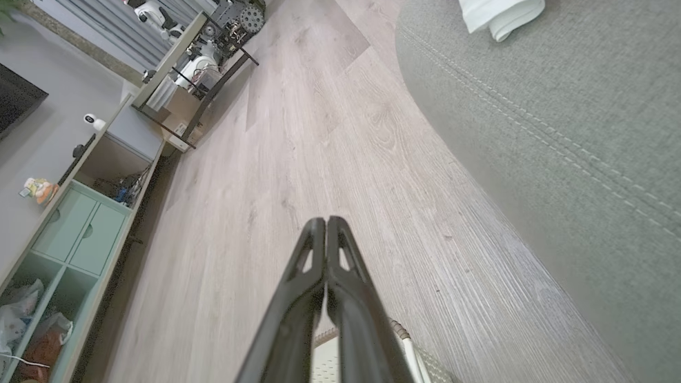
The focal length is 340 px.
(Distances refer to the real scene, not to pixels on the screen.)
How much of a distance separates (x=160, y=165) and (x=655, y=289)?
2999 mm

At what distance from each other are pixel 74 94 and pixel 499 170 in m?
3.178

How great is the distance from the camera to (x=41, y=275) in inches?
53.48

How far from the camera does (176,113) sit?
2.228 meters

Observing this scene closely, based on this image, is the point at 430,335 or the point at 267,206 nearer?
the point at 430,335

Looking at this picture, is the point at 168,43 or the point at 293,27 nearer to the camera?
the point at 293,27

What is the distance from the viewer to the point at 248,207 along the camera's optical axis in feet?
4.119

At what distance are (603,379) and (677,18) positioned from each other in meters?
0.400

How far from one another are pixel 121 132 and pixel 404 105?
1899mm

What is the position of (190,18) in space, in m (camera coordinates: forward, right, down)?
(3.281, -1.495, -1.730)

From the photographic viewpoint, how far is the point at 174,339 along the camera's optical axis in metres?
1.132

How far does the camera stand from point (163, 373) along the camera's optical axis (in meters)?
1.063

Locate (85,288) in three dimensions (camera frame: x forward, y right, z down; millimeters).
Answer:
(1475, -1119, 427)

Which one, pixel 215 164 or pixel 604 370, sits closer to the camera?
pixel 604 370

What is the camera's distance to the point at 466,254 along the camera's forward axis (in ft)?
1.943

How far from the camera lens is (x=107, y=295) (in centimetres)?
182.0

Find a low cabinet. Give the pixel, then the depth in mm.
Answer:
[75,235], 1483 mm

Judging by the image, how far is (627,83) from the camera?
0.600 feet
